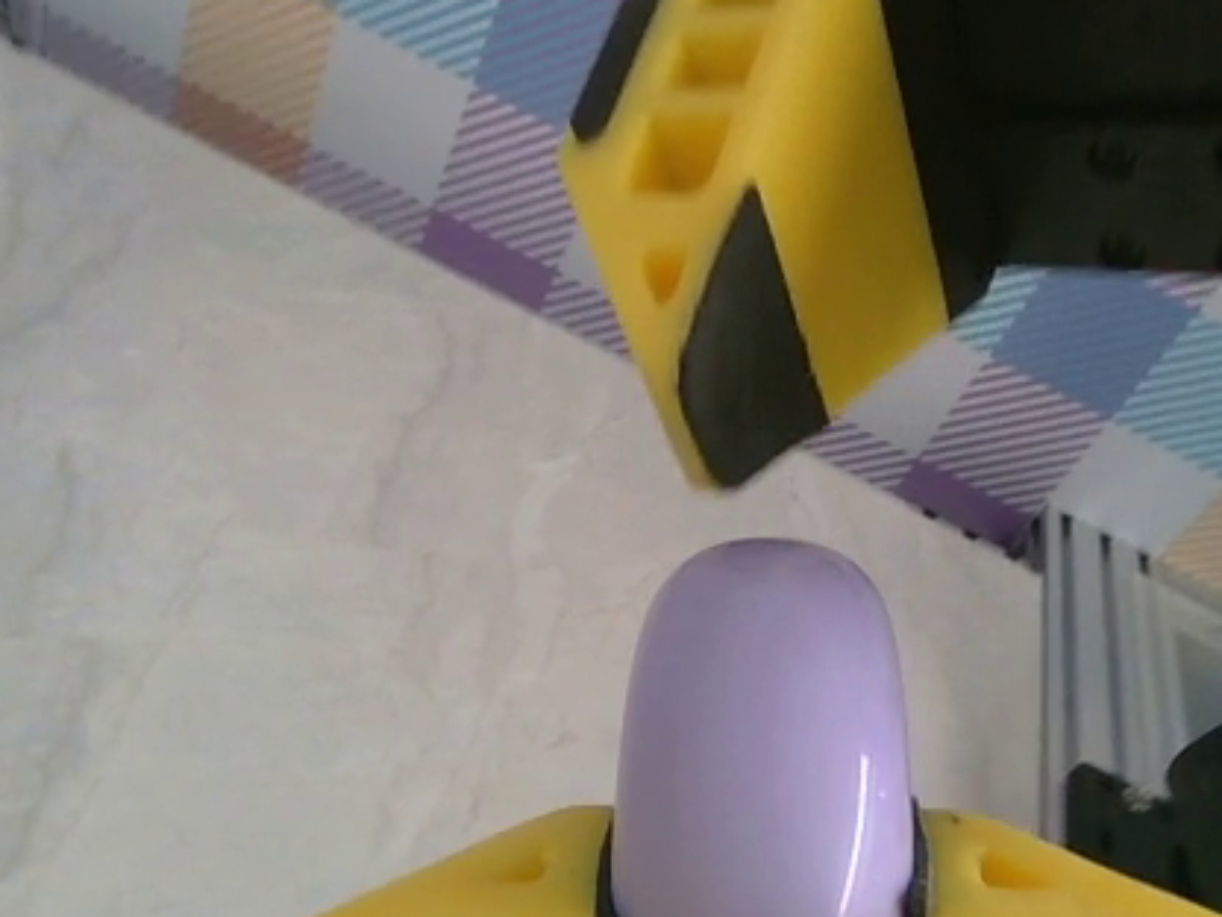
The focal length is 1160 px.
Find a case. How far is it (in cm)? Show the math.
Location: (756, 750)
Opposite edges: (612, 843), (912, 843)
Apparent span = 912 - 612 = 300 px
Real span ≈ 1.9 cm
Distance from the camera = focal length · real span / apparent span = 1160 · 1.9 / 300 = 7.3 cm
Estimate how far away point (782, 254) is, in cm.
11.2
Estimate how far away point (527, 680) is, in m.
0.483
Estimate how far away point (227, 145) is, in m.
0.738
